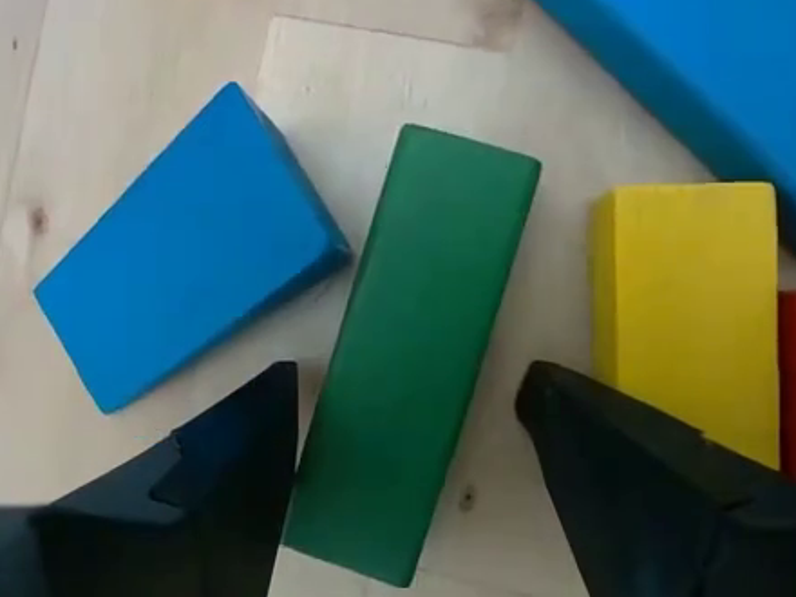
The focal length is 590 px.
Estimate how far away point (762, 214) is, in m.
0.084
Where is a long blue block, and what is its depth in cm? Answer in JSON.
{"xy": [733, 53], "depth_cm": 8.5}
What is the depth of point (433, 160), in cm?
8.9
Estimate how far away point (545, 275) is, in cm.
10.1
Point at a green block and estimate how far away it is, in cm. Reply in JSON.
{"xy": [460, 183], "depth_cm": 8.8}
